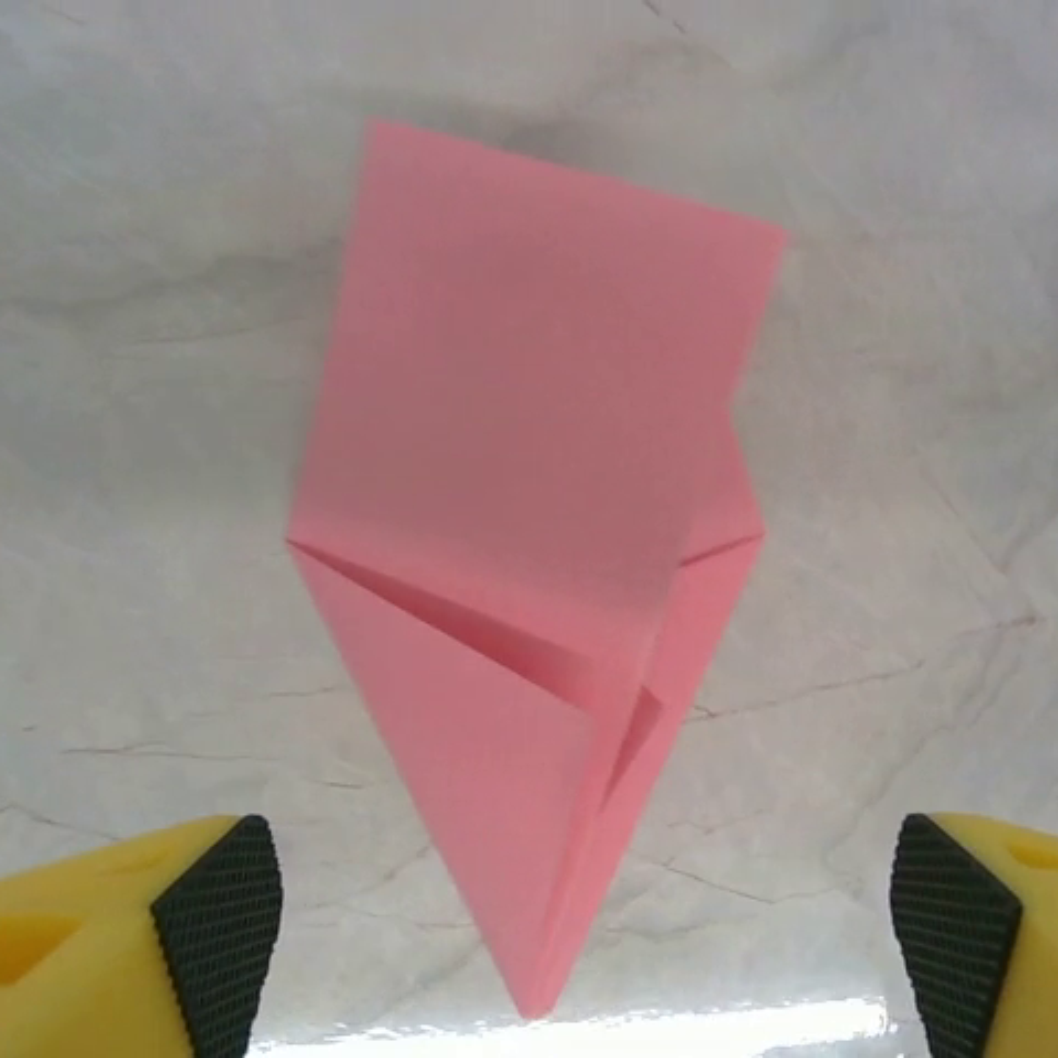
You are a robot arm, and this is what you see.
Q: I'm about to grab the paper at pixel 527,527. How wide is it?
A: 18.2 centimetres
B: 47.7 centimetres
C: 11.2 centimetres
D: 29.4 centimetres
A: C: 11.2 centimetres
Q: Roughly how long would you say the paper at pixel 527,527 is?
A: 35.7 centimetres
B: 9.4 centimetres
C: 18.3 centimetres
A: C: 18.3 centimetres
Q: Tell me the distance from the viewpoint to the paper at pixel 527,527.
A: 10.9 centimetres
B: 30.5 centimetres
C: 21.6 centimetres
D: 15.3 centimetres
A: C: 21.6 centimetres
